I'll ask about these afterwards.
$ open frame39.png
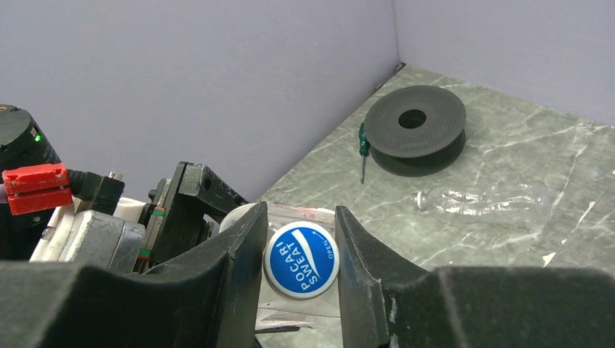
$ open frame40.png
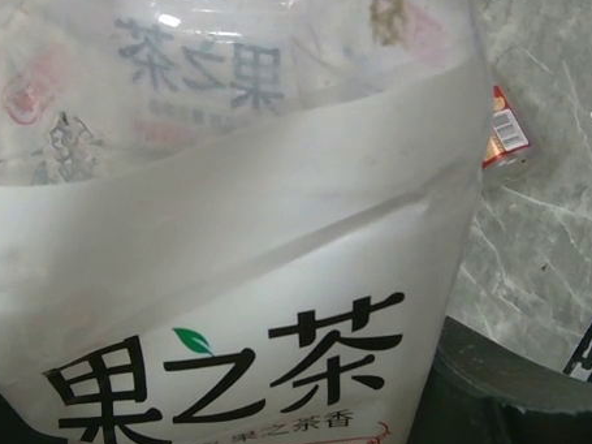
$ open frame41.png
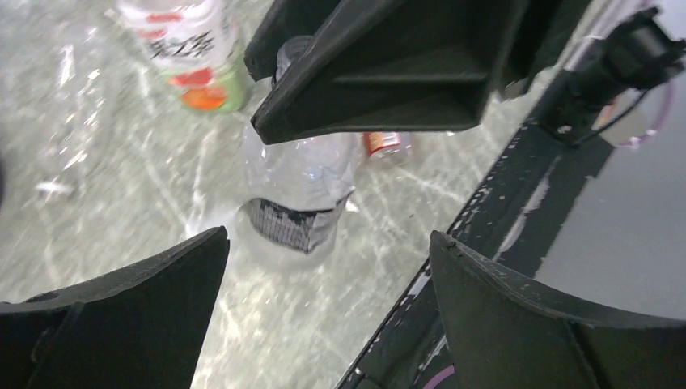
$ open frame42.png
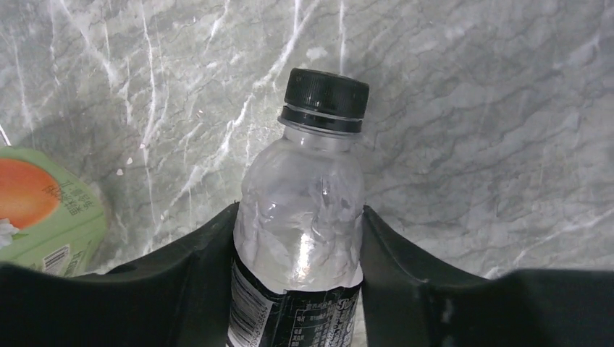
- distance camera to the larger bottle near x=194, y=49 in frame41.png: 13.0 inches.
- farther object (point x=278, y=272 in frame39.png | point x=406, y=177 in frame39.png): Point x=406, y=177 in frame39.png.
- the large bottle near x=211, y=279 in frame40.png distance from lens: 2.5 inches.
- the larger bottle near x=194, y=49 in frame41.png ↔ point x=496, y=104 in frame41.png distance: 15.8 inches.
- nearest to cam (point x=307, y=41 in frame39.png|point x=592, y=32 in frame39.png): Point x=592, y=32 in frame39.png.
